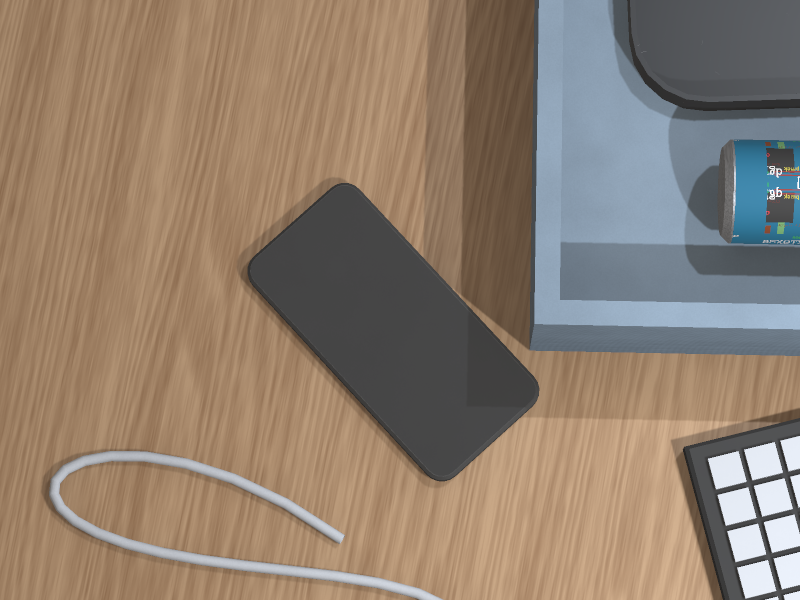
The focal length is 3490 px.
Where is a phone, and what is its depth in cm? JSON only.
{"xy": [393, 331], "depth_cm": 178.7}
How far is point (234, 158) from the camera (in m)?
1.81
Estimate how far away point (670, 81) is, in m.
1.81
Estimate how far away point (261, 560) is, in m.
1.77
